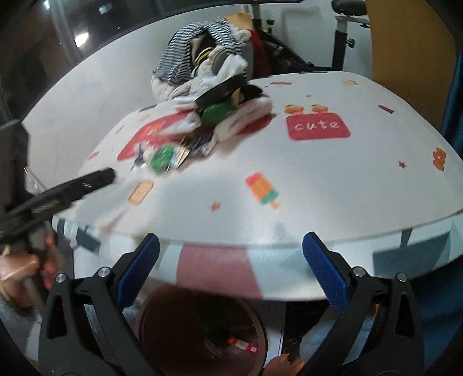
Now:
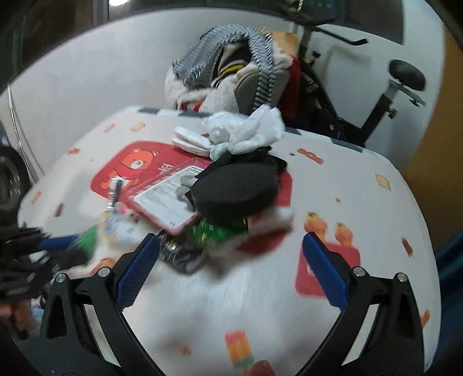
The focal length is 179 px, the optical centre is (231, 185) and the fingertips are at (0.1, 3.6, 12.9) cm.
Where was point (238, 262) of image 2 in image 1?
[241, 140]
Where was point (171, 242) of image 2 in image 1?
[189, 144]
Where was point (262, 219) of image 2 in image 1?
[246, 105]
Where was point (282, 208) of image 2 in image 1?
[259, 98]
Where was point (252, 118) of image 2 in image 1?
[224, 65]
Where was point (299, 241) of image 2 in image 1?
[283, 118]
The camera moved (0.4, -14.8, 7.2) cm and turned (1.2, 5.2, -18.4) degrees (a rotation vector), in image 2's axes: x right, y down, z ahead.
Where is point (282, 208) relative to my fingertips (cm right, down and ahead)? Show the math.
Match in image 1: (259, 98)
Lens distortion: too large to triangulate
Depth ≈ 20.3 cm
Right of the camera ≈ 6.0 cm
Down from the camera ≈ 2.8 cm
Offset = (right, down, depth) − fingertips = (6.0, 2.8, 20.3) − (0.1, 3.6, 12.9) = (5.9, -0.8, 7.4) cm
Would the fingertips close on that exact spot? no
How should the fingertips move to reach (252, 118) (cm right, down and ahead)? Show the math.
Match in image 1: (224, 65)
Lens distortion: too large to triangulate
Depth ≈ 26.1 cm
Right of the camera ≈ 3.2 cm
Down from the camera ≈ -10.3 cm
Offset = (right, down, depth) − fingertips = (3.2, -10.3, 26.1) − (0.1, 3.6, 12.9) = (3.1, -13.9, 13.2) cm
Would the fingertips close on that exact spot? no
